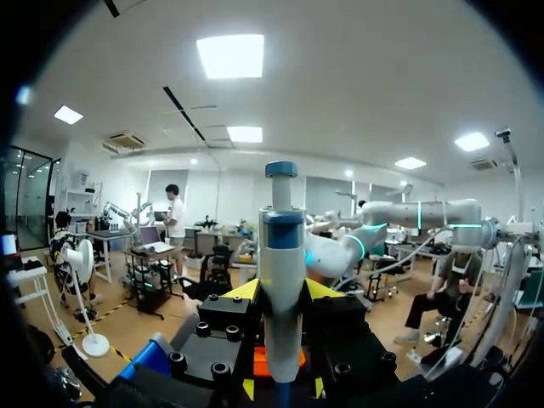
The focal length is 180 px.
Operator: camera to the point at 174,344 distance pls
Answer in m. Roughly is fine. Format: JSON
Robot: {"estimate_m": 0.4}
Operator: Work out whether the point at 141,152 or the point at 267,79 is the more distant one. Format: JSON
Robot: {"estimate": "point at 141,152"}
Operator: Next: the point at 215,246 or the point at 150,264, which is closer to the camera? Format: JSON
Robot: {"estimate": "point at 150,264"}
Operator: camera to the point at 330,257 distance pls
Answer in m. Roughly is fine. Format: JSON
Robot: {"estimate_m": 0.4}
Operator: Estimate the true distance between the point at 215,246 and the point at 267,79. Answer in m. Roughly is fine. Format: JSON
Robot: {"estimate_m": 2.7}
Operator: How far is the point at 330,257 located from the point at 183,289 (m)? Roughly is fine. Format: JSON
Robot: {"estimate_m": 1.8}
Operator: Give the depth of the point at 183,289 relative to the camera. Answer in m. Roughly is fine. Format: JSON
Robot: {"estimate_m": 1.6}
